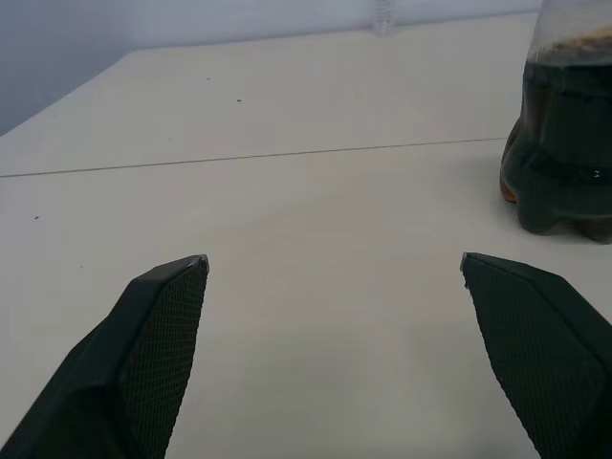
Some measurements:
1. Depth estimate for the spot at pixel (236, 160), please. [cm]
25.7 cm
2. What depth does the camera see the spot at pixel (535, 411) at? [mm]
69 mm
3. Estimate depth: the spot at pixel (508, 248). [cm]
16.8 cm
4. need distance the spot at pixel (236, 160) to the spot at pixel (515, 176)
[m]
0.169 m
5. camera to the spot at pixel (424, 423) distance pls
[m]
0.104 m
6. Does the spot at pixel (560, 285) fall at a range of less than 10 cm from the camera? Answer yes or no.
yes
